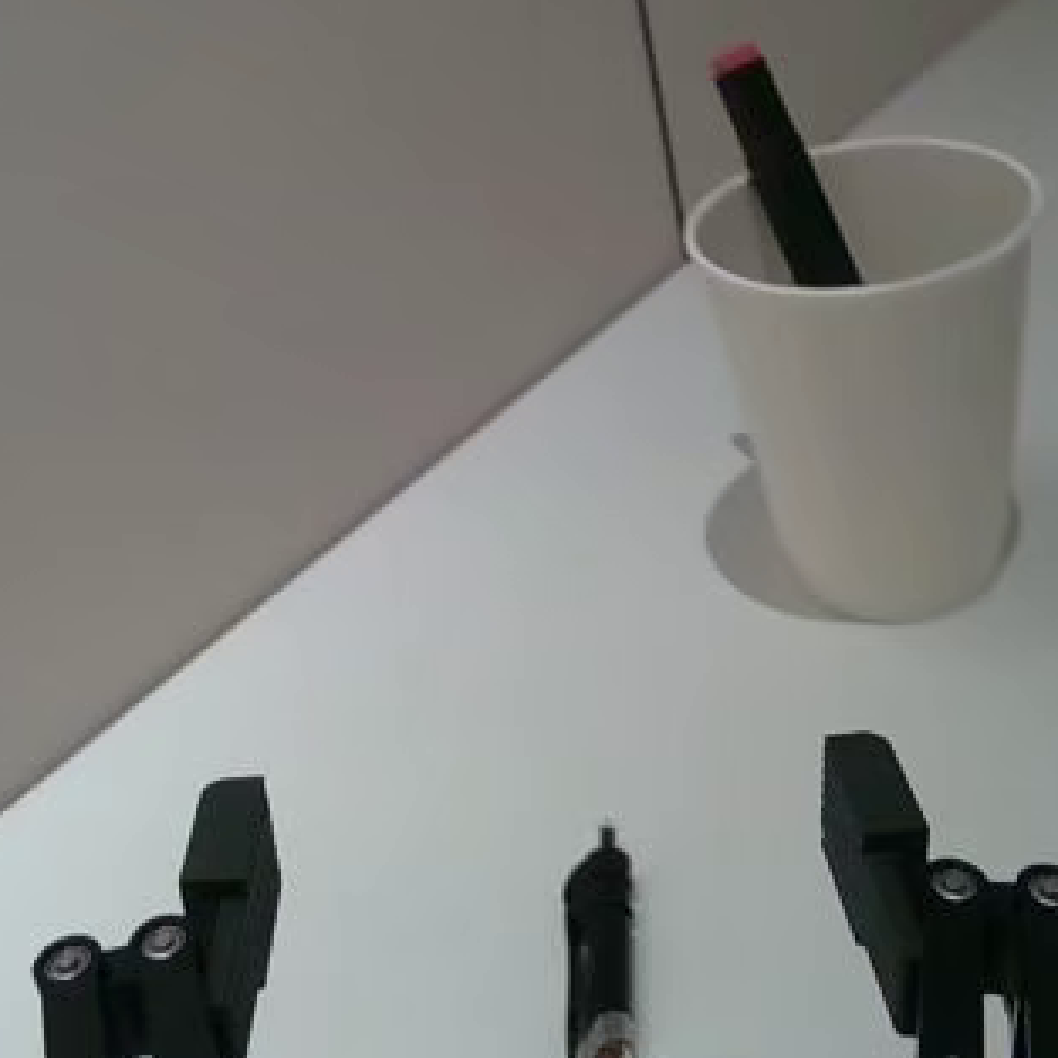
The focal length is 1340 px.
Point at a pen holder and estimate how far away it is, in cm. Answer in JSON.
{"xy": [877, 387], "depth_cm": 32.0}
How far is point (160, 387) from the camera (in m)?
0.40
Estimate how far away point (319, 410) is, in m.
0.45
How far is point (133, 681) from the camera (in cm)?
41.2
